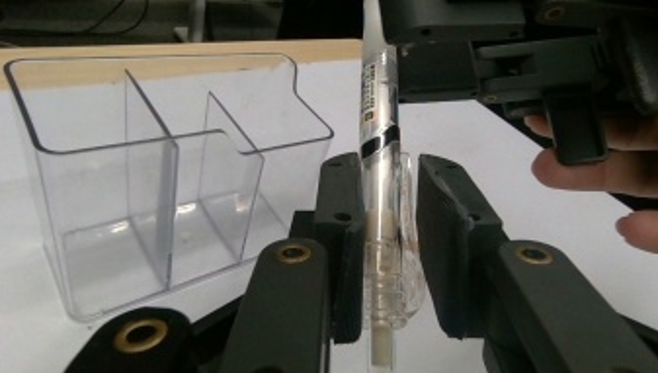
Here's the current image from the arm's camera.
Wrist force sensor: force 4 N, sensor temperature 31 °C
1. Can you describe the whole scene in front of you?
A clear pen is upright between my dark gripper jaws, above a white surface. A transparent divided container stands to the left, and part of a person's hand is visible on the right beside some dark mechanical parts.
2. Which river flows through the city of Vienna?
The Danube flows through Vienna.
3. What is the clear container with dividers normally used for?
It is normally used for keeping small items, such as stationery, sorted in separate compartments.
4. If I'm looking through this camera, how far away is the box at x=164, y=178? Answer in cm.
roughly 17.2 cm
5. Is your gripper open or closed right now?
My gripper is open.
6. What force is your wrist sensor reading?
My wrist sensor is reading a force of 4 N.
